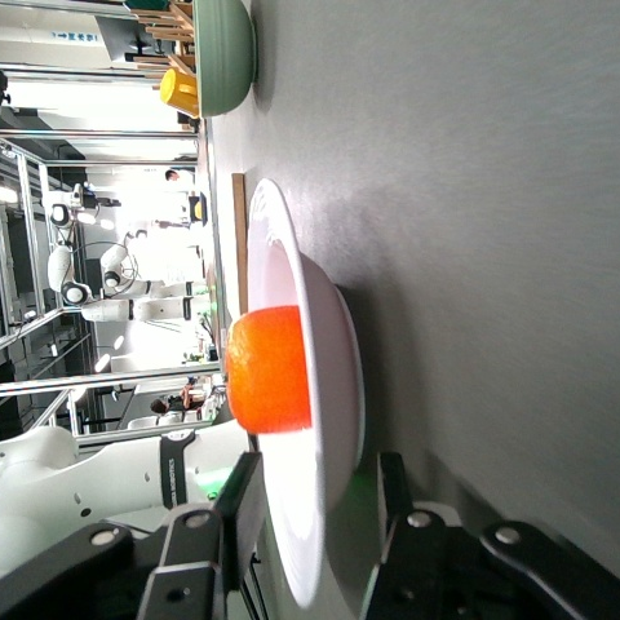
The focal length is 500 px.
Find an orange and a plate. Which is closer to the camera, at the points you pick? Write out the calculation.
Orange: at (266, 354), depth ≈ 22.5 cm
Plate: at (299, 465), depth ≈ 29.7 cm
Depths: 22.5 < 29.7
Closer: orange
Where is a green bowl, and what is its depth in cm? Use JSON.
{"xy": [224, 29], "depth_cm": 46.9}
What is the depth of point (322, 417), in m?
0.17
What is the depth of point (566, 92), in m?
0.10
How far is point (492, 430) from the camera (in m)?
0.13
